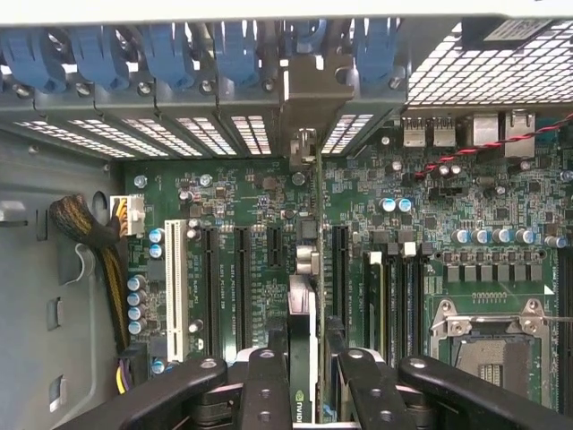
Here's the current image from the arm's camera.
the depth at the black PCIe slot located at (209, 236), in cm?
Estimated at 21.8 centimeters.

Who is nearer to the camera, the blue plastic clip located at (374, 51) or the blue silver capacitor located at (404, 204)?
The blue plastic clip is closer to the camera.

